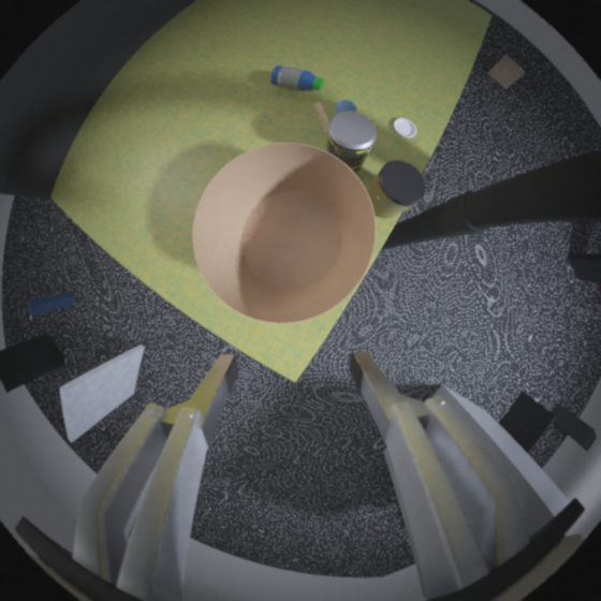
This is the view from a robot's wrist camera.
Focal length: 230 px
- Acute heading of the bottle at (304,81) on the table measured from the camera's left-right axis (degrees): 23
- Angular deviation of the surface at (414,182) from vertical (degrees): 90
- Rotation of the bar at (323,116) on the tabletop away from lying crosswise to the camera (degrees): 75
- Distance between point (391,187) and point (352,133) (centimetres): 9.9
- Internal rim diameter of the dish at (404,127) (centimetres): 4.5
